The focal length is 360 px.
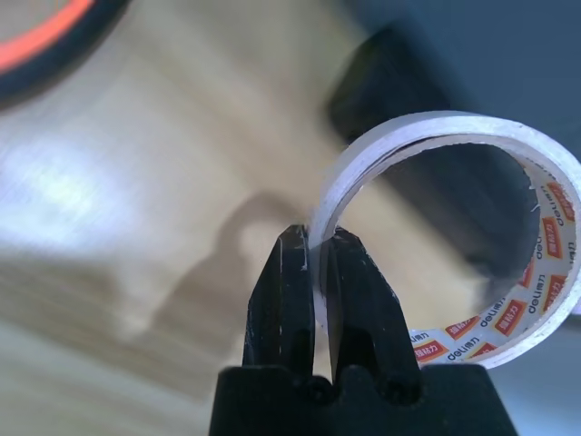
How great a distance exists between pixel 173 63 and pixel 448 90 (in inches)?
7.08

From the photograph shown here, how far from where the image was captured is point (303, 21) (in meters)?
0.221

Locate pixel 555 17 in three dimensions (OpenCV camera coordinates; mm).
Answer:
(142, -105, 191)

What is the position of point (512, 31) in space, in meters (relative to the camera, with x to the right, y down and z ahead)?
(0.128, -0.105, 0.204)

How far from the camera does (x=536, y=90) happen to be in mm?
227

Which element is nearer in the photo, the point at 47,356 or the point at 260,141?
the point at 47,356

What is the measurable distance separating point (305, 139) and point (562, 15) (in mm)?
148

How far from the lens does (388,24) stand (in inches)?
9.02

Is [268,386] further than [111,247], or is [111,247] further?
[111,247]

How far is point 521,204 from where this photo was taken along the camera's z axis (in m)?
0.282

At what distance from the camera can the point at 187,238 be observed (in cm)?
16.3

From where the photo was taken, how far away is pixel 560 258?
137 mm

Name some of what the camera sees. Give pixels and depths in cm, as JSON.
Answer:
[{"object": "tape roll", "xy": [508, 228], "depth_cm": 26.8}]

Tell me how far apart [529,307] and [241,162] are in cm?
14.2

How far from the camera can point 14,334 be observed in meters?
0.123

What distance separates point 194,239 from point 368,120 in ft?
0.371

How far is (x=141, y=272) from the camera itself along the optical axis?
150mm

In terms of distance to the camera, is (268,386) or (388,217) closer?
(268,386)
